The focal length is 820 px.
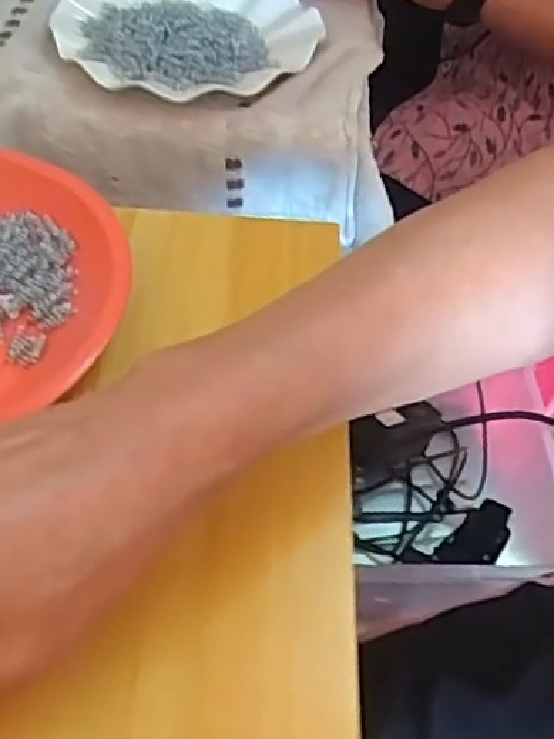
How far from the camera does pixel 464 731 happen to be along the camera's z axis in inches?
15.49

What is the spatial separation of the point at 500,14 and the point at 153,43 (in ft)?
0.896

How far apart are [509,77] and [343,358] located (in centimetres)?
51.5

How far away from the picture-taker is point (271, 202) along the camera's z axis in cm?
56.2

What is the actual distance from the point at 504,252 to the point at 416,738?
0.761 feet

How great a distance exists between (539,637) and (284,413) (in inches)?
9.84

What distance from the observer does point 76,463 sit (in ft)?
0.777

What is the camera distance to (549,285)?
0.312 m

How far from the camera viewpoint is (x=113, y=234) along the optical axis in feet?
1.247

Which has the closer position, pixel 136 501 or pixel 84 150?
pixel 136 501

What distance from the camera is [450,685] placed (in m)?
0.405

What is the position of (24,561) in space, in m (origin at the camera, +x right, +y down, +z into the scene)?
(-0.066, 0.050, 0.225)

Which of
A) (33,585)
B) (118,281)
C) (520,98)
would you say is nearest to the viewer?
(33,585)

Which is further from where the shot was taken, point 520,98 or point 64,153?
point 520,98

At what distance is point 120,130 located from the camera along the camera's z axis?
529 mm

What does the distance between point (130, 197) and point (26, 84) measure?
9.7 centimetres

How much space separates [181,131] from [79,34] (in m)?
0.115

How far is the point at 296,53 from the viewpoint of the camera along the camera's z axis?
0.556 m

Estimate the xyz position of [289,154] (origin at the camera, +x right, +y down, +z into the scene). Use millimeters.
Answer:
(8, -140, 525)

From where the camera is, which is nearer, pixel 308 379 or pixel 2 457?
pixel 2 457

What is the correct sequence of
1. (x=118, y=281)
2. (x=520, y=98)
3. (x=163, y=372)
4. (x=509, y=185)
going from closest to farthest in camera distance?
(x=163, y=372) < (x=509, y=185) < (x=118, y=281) < (x=520, y=98)

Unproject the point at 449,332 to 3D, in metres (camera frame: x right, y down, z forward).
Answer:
(0.065, -0.014, 0.306)

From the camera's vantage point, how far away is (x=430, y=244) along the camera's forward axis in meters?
0.307
